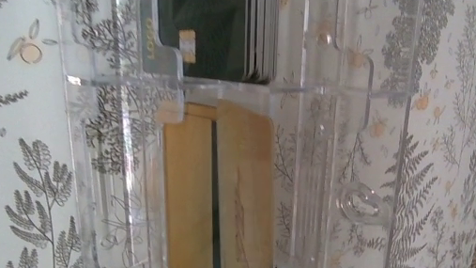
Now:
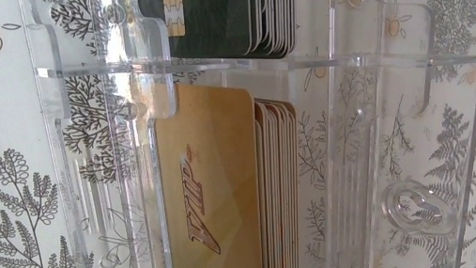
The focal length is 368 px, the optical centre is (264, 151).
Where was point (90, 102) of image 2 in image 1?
[105, 106]
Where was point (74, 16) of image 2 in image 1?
[99, 36]
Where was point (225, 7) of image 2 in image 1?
[228, 46]
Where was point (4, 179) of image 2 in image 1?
[30, 164]
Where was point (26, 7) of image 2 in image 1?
[65, 28]
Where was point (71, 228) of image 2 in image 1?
[81, 211]
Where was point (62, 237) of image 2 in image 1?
[72, 217]
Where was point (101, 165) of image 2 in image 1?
[109, 159]
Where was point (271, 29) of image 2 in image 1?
[260, 65]
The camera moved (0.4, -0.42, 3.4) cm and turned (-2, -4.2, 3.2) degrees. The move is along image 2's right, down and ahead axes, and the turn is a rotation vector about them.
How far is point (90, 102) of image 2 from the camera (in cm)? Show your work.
In image 1: (105, 106)
Lens distortion: small
Without the rotation = (105, 106) rotated by (2, 4.2, -3.2) degrees = (133, 102)
Disparity in x = 133 - 90 = 43 px
Pixels from centre = 133 - 264 = -131 px
Depth = (focal length * move right - pixels from centre * move ahead) / disparity = (368 * 0.4 - (-131) * 3.4) / 43 = (147.2 - (-445.4)) / 43 = 592.6 / 43 = 13.8 cm
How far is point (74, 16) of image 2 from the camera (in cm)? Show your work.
In image 1: (99, 36)
Lens distortion: small
Without the rotation = (99, 36) rotated by (2, 4.2, -3.2) degrees = (123, 34)
Disparity in x = 123 - 74 = 49 px
Pixels from centre = 123 - 264 = -141 px
Depth = (focal length * move right - pixels from centre * move ahead) / disparity = (368 * 0.4 - (-141) * 3.4) / 49 = (147.2 - (-479.4)) / 49 = 626.6 / 49 = 12.8 cm
